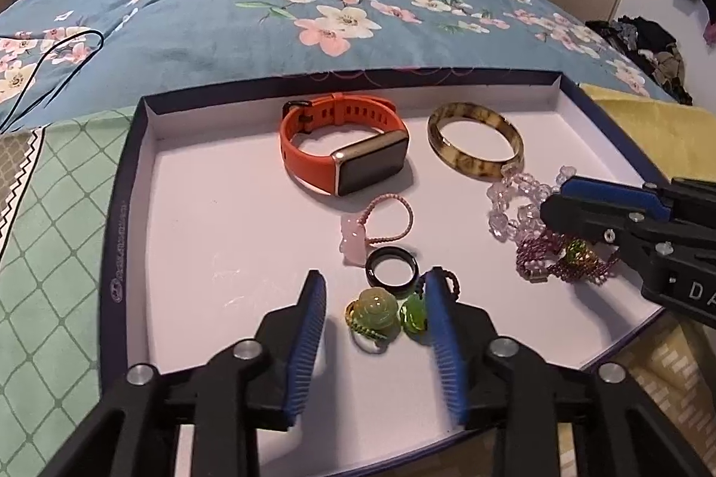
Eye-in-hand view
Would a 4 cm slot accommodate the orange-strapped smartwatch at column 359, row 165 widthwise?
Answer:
No.
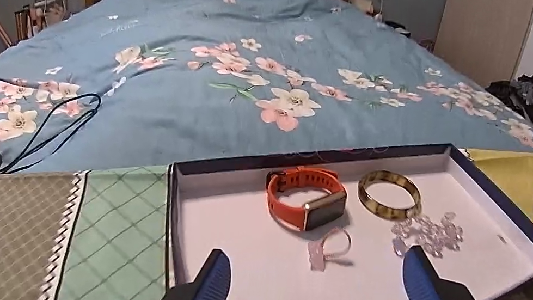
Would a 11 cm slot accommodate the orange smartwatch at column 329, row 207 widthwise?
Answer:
Yes.
